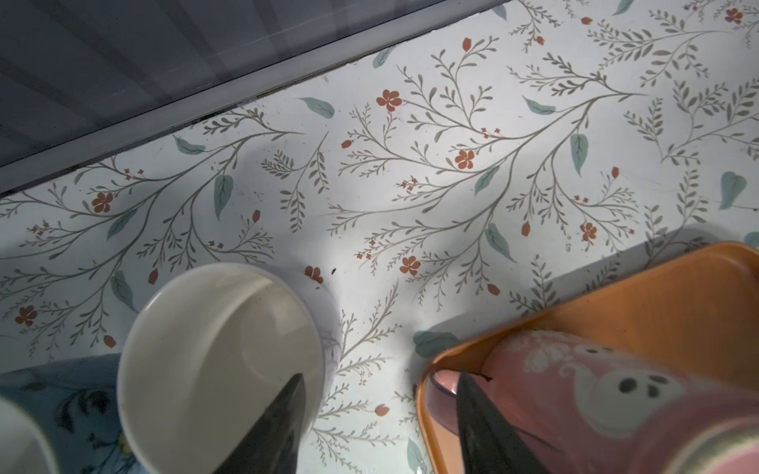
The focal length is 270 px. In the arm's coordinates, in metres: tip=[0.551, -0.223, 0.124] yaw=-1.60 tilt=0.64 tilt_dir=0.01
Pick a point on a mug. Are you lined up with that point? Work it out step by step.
Mug: at (77, 437)
Going straight down, the gripper lands at: (381, 338)
Gap right in the picture: about -0.110 m
Gap up in the picture: about -0.016 m
Picture right, in the arm's axes = (cos(yaw), sin(yaw)) = (cos(-1.60), sin(-1.60)) = (-0.029, -1.000)
Picture up, in the arm's axes = (-sin(yaw), cos(yaw)) = (1.000, -0.029)
Move = gap right * picture right + gap up * picture up = -0.110 * (-0.029, -1.000) + (-0.016) * (1.000, -0.029) = (-0.013, 0.110) m
Goal = tip + move = (0.551, -0.223) + (-0.013, 0.110) = (0.538, -0.113) m
Length of the move = sqrt((-0.013)^2 + 0.110^2) = 0.111 m
Lined up (within 0.02 m)? 0.111 >= 0.02, so no
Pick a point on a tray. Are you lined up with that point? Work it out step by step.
Tray: at (678, 315)
Going straight down, the gripper lands at: (381, 338)
Gap right in the picture: about 0.215 m
Gap up in the picture: about 0.014 m
Picture right, in the arm's axes = (cos(yaw), sin(yaw)) = (cos(-1.60), sin(-1.60)) = (-0.029, -1.000)
Picture up, in the arm's axes = (-sin(yaw), cos(yaw)) = (1.000, -0.029)
Move = gap right * picture right + gap up * picture up = 0.215 * (-0.029, -1.000) + 0.014 * (1.000, -0.029) = (0.008, -0.215) m
Goal = tip + move = (0.551, -0.223) + (0.008, -0.215) = (0.559, -0.438) m
Length of the move = sqrt(0.008^2 + (-0.215)^2) = 0.215 m
Lined up (within 0.02 m)? 0.215 >= 0.02, so no
